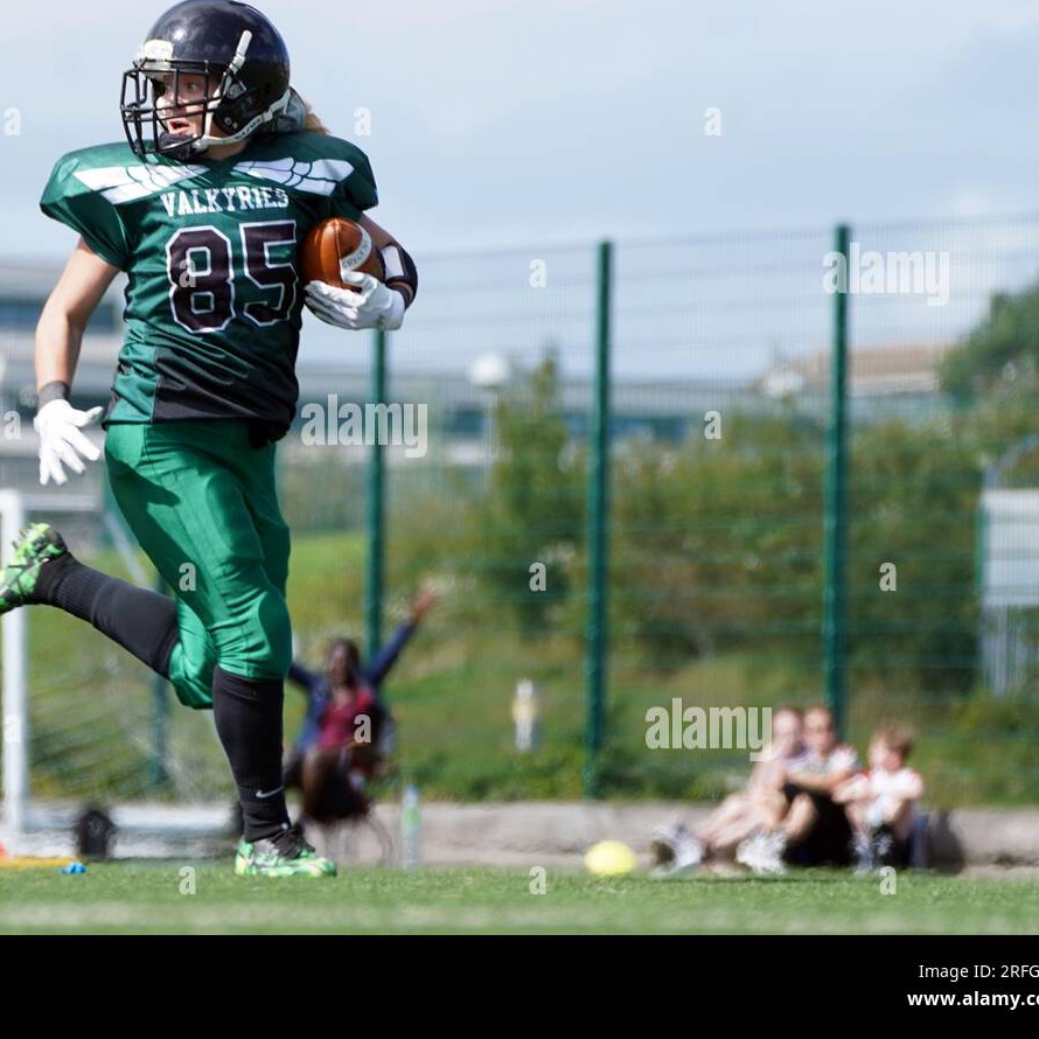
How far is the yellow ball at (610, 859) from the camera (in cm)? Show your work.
Edge pixels: (583, 858), (637, 858)
Real span ≈ 27.7 cm
Span in the image = 637 - 583 = 54 px
Focal length ≈ 2200 px
Depth = focal length × real span / span in the image = 2200 × 27.7 / 54 = 1128.5 cm
